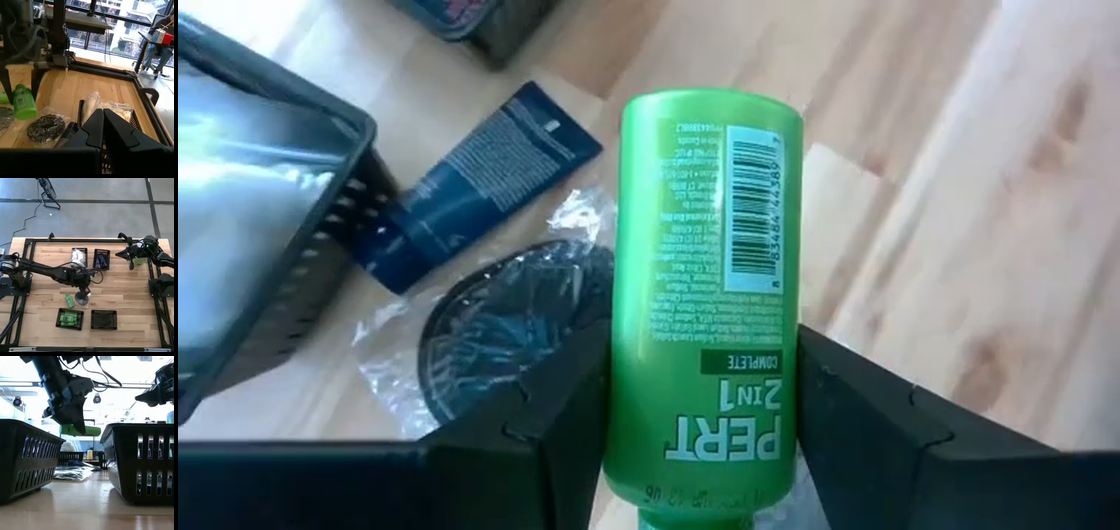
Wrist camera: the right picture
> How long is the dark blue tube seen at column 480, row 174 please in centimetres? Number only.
10.0
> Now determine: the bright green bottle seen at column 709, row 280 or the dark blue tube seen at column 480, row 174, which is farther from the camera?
dark blue tube
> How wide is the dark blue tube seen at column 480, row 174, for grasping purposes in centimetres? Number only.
3.3
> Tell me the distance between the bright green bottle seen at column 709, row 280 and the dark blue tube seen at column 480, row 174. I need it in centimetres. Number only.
13.6
